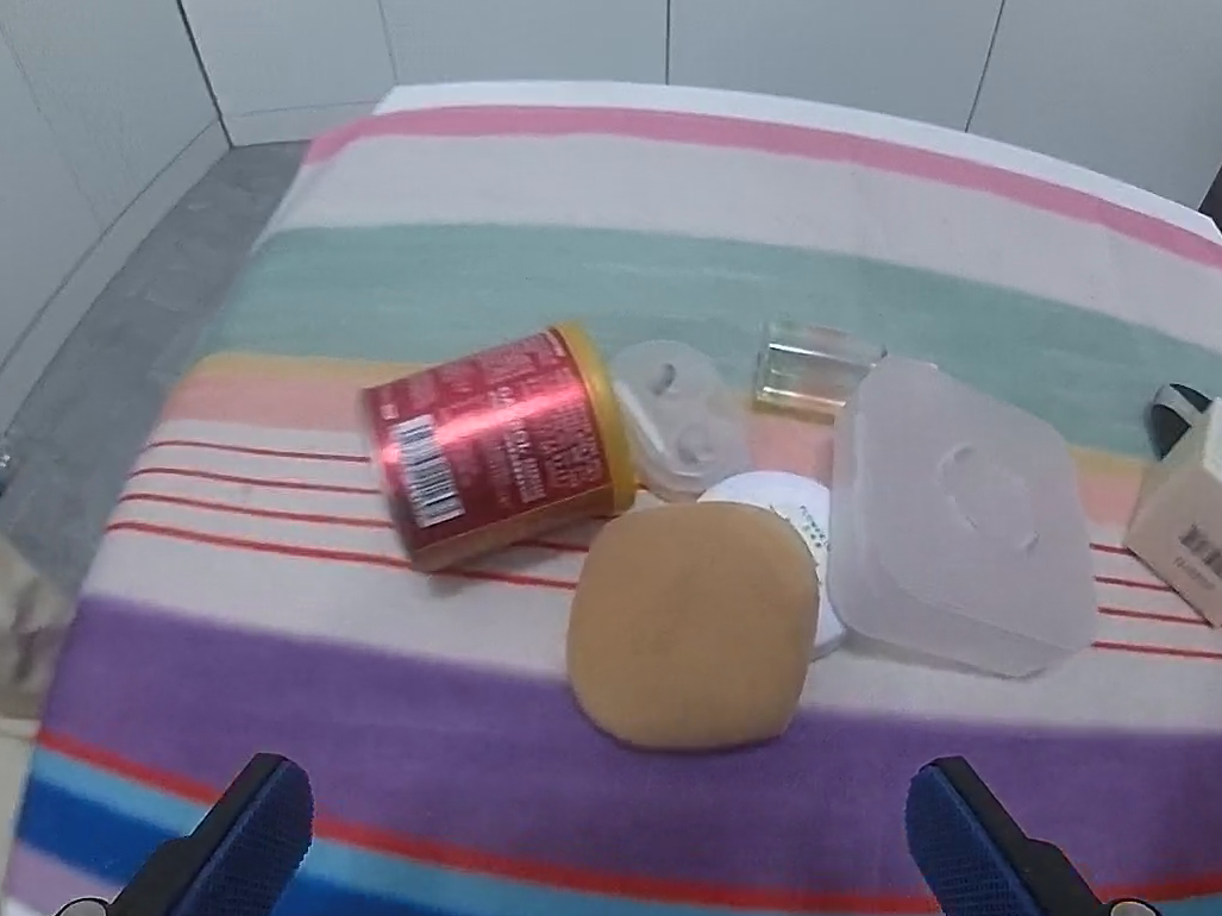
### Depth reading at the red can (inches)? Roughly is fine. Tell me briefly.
About 7 inches.

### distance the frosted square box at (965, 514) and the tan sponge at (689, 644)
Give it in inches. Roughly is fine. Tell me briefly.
3 inches

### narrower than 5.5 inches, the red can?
Yes.

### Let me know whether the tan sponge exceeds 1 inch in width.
Yes.

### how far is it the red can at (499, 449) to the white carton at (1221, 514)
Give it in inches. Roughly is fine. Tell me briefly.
Just about 9 inches.

